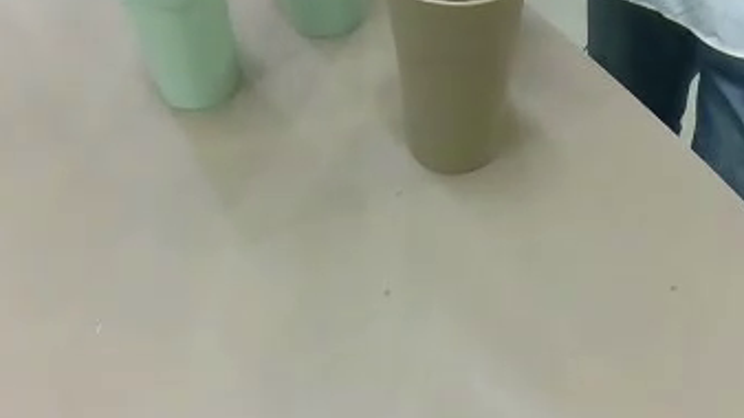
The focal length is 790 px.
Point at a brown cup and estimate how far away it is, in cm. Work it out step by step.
Position in the image: (456, 45)
Opposite edges: (395, 47), (513, 47)
Size in the image = 513 - 395 = 118 px
True size ≈ 7.3 cm
Distance = focal length · true size / size in the image = 790 · 7.3 / 118 = 48.9 cm
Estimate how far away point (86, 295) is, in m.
0.53
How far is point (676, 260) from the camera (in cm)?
49.5
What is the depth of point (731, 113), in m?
0.77
